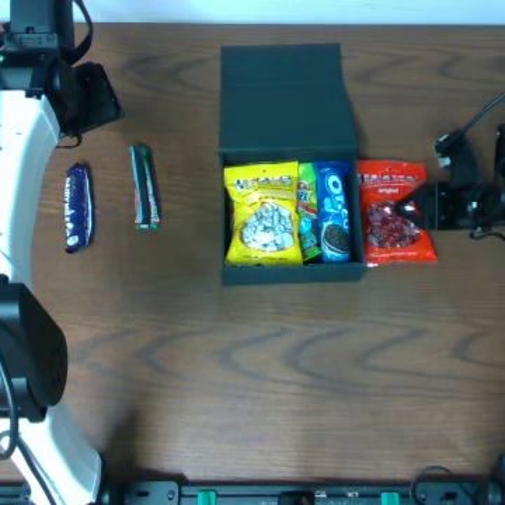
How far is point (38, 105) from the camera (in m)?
0.529
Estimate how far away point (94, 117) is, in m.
0.733
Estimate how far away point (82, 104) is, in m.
0.680
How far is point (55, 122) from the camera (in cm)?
56.0
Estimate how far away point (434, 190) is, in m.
0.848
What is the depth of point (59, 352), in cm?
52.0
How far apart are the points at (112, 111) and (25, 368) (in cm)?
36.4
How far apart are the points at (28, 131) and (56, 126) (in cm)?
4.8
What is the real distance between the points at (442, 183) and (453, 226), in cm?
6.3
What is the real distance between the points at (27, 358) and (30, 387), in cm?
3.1
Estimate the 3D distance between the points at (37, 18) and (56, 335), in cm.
30.1
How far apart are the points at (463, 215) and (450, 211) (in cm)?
1.9
